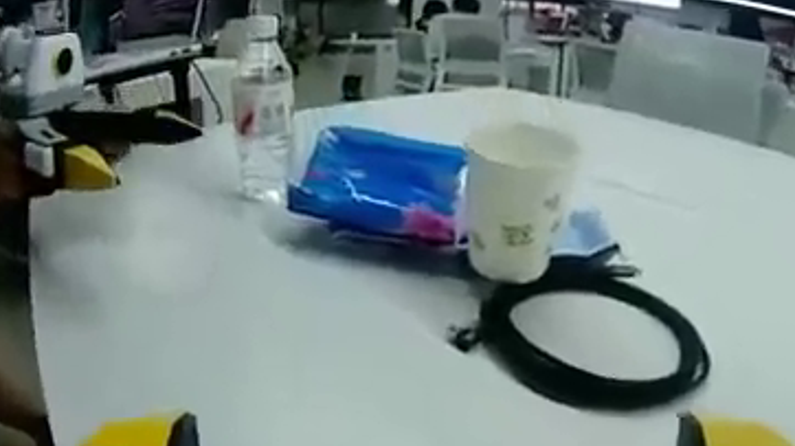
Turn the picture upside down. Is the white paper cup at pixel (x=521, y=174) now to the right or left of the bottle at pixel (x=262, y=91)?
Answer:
Left.
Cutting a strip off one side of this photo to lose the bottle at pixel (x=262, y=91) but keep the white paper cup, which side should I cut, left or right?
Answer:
Left.
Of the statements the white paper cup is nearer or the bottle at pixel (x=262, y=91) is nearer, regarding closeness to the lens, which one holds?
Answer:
The white paper cup is nearer.
